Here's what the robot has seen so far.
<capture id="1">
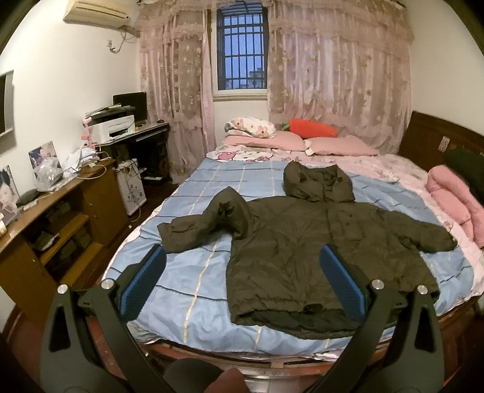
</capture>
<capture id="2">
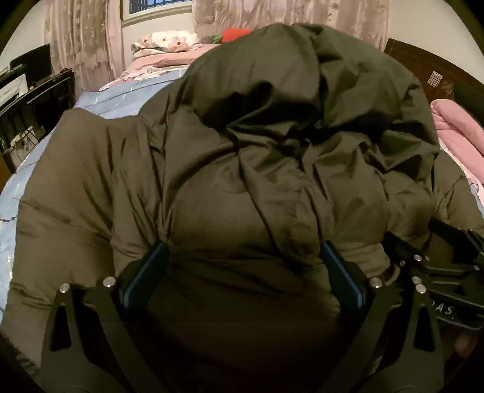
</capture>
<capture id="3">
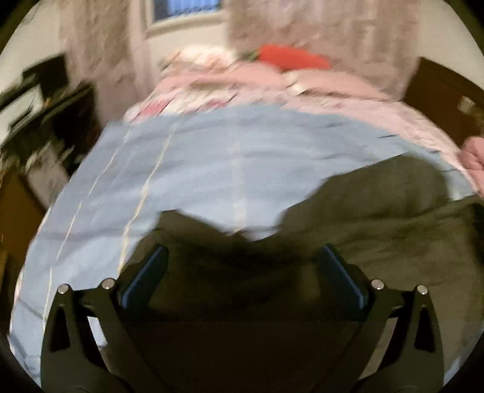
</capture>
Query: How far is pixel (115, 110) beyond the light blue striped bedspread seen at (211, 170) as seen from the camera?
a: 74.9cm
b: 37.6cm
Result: a
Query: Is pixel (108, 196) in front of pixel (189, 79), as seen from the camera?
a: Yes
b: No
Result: a
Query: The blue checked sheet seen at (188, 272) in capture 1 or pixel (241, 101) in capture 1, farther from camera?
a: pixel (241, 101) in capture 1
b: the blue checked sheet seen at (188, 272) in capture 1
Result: a
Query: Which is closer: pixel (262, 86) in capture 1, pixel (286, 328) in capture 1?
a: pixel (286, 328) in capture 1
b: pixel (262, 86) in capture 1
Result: a
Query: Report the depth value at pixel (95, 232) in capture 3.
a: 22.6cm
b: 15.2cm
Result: a
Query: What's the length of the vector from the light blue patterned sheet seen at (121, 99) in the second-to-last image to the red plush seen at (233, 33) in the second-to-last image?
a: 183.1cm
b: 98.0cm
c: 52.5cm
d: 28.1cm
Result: b
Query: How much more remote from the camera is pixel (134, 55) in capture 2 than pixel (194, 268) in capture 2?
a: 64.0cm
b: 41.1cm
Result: a
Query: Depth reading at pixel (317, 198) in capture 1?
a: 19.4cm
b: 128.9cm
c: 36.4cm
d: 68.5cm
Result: d
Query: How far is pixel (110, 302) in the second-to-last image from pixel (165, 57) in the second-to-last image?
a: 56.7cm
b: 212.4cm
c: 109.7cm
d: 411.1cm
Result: c
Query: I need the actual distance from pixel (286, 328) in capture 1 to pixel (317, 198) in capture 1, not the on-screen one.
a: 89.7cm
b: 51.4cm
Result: b
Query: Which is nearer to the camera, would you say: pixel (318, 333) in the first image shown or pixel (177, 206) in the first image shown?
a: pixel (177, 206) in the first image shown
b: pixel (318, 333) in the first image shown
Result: b
